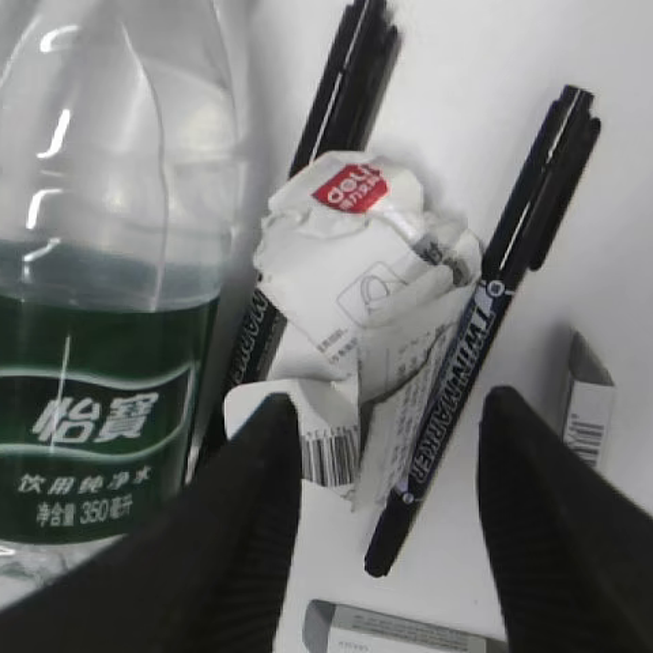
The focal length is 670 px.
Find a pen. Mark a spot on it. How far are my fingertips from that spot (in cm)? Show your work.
Where the fingertips would meet: at (390, 440), depth ≈ 12.1 cm
Pen: at (498, 298), depth ≈ 16.1 cm
Forward = object depth − fingertip depth = 16.1 − 12.1 = 4.0 cm
Right of the fingertips ≈ 2.6 cm
Down from the fingertips ≈ -2.6 cm
Total distance = √(forward² + right² + down²) = √(4.0² + 2.6² + (-2.6)²) = 5.4 cm
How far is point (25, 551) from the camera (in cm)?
14.2
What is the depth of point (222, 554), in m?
0.072
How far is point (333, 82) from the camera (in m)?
0.153
